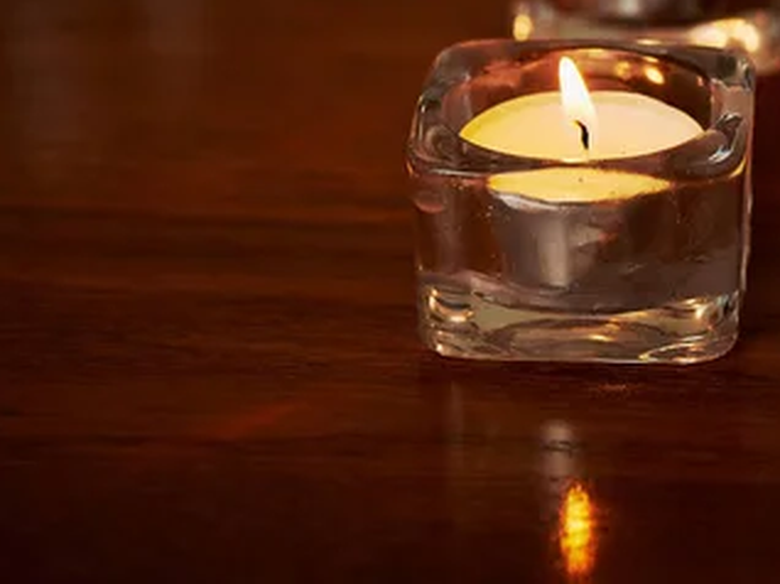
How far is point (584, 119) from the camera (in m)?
0.523
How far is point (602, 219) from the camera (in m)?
0.499
